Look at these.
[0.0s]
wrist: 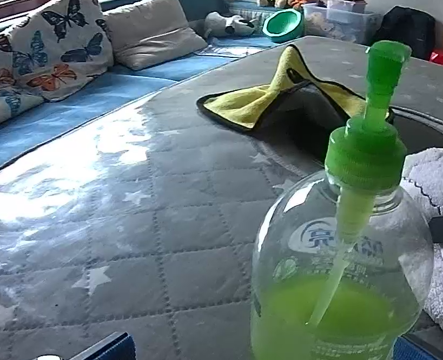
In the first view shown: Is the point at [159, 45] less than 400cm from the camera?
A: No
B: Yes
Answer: B
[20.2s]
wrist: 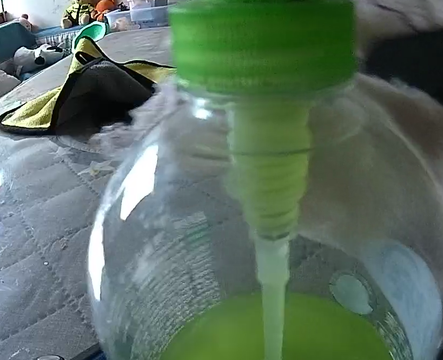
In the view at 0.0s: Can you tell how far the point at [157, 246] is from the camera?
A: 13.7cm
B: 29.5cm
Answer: B
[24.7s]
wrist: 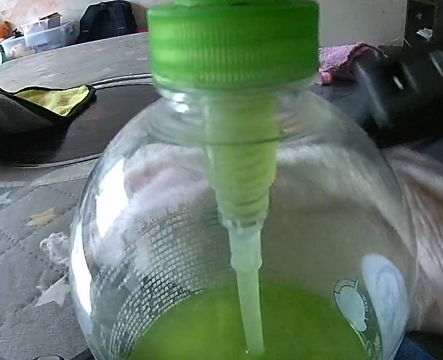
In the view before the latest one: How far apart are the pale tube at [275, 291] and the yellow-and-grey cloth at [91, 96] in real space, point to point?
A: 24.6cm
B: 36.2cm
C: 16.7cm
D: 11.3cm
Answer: B
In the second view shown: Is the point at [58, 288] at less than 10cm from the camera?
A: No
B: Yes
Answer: A
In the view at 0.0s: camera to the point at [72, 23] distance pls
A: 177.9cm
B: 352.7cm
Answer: A
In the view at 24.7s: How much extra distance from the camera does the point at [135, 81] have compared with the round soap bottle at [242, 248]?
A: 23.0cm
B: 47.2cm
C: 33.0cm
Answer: B
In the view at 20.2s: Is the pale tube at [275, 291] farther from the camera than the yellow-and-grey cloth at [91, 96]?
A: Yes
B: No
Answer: B
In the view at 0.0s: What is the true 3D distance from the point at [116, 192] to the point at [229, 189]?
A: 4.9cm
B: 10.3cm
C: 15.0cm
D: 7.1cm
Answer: B
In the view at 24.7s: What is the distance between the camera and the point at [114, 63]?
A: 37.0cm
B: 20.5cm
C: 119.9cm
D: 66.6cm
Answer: D
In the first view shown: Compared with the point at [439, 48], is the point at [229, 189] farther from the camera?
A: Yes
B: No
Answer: B
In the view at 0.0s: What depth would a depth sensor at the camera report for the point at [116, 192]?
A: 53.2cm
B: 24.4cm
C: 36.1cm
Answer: C
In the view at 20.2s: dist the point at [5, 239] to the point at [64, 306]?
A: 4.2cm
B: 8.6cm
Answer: B
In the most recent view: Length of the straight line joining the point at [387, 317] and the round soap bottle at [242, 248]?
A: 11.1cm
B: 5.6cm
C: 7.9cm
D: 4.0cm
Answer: D
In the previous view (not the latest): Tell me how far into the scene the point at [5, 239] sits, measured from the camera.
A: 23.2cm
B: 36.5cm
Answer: A
